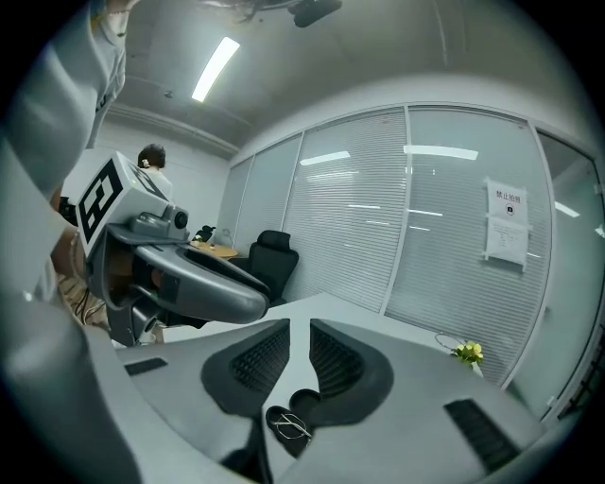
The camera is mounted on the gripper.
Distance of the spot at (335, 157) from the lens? Roughly 112.6 cm.
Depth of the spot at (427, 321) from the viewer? Roughly 61.8 cm.
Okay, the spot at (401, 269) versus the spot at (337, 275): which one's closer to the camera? The spot at (401, 269).
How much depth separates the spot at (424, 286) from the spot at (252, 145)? Roughly 145.8 cm.
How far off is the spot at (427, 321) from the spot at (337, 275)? Roughly 66.8 cm.
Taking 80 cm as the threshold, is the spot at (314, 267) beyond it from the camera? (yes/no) Yes.
